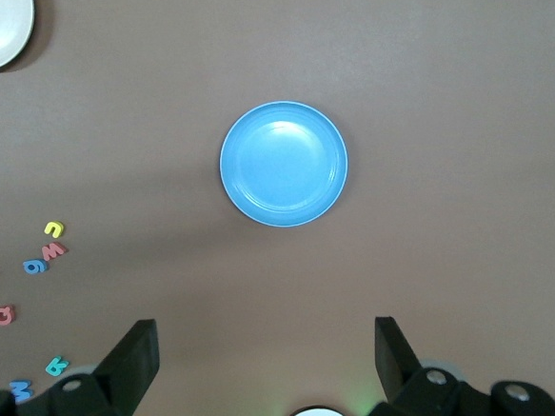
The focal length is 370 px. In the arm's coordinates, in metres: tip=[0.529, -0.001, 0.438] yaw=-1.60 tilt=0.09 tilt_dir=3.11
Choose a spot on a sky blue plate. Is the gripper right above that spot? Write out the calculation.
Sky blue plate: pixel (284, 159)
Where the gripper would land: (282, 169)
Error right in the image ~ 0.003 m
Error up in the image ~ 0.017 m
Image right, in the arm's axes = (cos(yaw), sin(yaw)) = (cos(-1.60), sin(-1.60)) = (-0.029, -1.000)
Image up, in the arm's axes = (-sin(yaw), cos(yaw)) = (1.000, -0.029)
Move = error right * image right + error up * image up = 0.003 * (-0.029, -1.000) + 0.017 * (1.000, -0.029) = (0.017, -0.003) m
Target = tip + move = (0.529, -0.001) + (0.017, -0.003) = (0.546, -0.004) m
Length of the move = sqrt(0.017**2 + (-0.003)**2) = 0.017 m
Lined up (within 0.02 m)? 0.017 < 0.02, so yes
